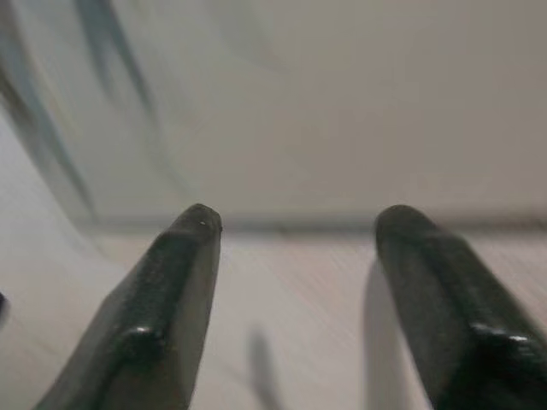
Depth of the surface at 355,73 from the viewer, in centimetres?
9.0 cm

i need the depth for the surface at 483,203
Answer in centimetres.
9.1 cm

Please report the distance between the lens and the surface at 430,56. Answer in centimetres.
8.0 cm

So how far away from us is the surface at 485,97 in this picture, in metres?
0.080 m

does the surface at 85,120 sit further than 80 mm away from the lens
yes

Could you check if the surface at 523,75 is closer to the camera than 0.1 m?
yes

